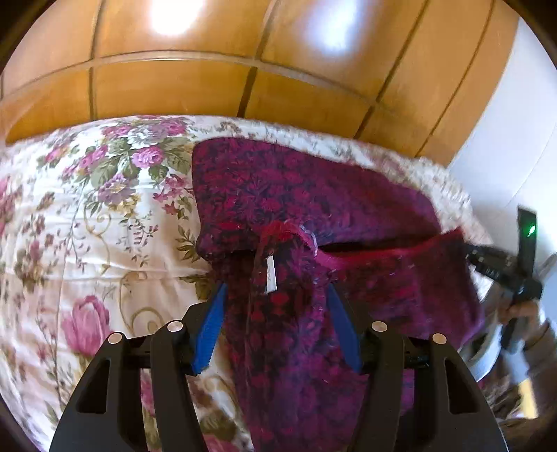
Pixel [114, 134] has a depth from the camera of 26.6cm.
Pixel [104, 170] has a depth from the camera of 22.2cm.
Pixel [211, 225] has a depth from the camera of 16.7cm.
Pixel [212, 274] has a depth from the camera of 18.9cm.
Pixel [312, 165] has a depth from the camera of 25.6cm.
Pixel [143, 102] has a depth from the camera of 36.4cm.
